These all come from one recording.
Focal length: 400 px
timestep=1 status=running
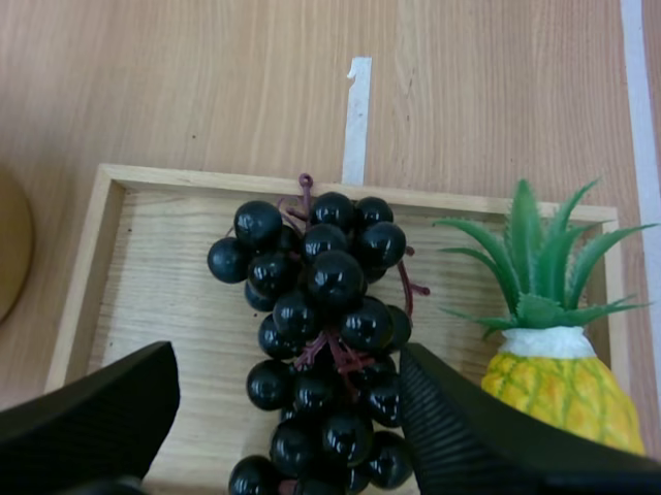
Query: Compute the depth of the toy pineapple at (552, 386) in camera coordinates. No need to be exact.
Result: 0.14 metres
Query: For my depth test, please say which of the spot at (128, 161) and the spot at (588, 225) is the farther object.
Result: The spot at (128, 161)
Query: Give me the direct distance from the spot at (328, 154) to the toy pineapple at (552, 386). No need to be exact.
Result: 0.16 metres
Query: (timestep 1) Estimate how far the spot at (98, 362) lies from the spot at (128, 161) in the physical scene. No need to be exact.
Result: 0.11 metres
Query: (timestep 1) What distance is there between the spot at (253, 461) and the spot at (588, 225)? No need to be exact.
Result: 0.19 metres
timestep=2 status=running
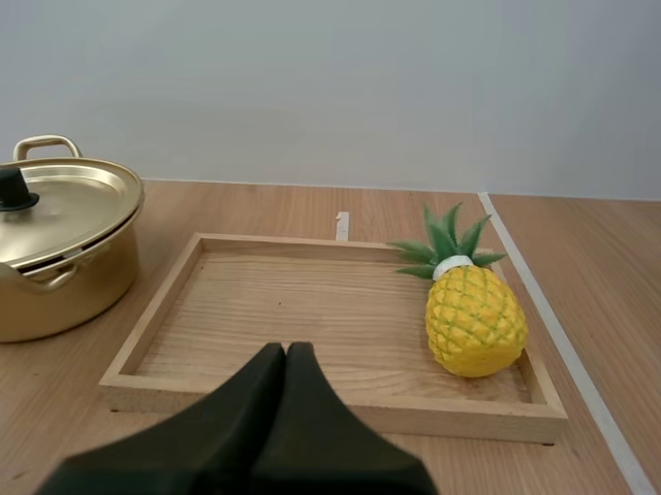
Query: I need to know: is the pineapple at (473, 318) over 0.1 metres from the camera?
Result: Yes
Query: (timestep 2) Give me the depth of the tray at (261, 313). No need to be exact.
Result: 0.30 metres
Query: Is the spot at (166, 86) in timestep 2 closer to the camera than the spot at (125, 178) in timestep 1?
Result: No
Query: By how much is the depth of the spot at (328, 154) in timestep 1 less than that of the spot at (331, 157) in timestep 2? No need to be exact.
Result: 0.24 metres
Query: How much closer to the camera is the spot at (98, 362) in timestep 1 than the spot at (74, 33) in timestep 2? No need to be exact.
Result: 0.20 metres
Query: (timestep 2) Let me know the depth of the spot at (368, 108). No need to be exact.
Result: 0.43 metres
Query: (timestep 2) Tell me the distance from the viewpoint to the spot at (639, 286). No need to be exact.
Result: 0.34 metres
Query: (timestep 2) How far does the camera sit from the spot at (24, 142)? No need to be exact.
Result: 0.35 metres
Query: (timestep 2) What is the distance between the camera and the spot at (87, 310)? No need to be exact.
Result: 0.29 metres
